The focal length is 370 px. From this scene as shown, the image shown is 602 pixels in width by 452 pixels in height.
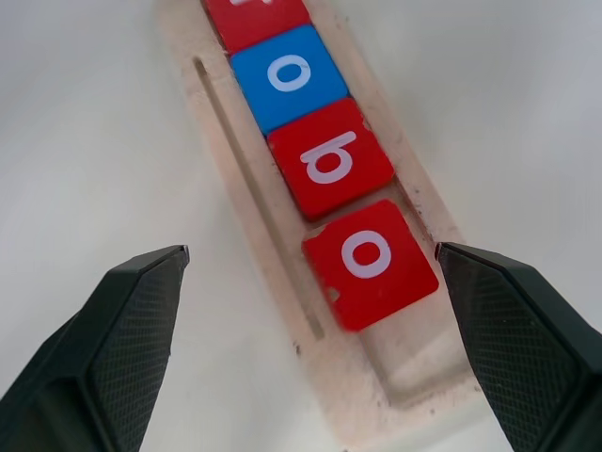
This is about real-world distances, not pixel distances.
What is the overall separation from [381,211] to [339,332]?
0.126 feet

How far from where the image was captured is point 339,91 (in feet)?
0.402

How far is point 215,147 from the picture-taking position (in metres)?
0.129

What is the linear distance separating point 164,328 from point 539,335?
7.5cm

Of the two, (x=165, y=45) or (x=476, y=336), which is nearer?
(x=476, y=336)

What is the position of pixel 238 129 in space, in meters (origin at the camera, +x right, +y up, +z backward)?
(-0.019, 0.033, -0.127)

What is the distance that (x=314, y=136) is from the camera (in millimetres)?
120

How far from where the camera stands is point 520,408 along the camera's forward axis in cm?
6.9

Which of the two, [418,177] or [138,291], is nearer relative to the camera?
[138,291]

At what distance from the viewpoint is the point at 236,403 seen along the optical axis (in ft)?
0.379

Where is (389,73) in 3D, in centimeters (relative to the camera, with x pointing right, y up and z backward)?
(3.6, 5.8, -14.2)

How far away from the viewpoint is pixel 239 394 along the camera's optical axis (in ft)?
0.382

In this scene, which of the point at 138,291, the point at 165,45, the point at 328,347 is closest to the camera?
the point at 138,291

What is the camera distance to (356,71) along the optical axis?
0.432ft

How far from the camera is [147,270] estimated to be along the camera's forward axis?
0.247 feet

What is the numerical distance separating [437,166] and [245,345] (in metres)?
0.091

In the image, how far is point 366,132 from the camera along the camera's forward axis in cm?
11.9

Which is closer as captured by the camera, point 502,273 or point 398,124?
point 502,273

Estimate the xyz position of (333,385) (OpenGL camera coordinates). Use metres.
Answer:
(0.011, -0.047, -0.108)

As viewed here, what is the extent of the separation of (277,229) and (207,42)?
0.245ft

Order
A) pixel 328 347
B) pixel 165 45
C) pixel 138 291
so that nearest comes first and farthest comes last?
pixel 138 291 → pixel 328 347 → pixel 165 45

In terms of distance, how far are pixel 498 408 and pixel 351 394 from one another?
43 mm

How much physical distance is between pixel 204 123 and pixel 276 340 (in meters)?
0.078
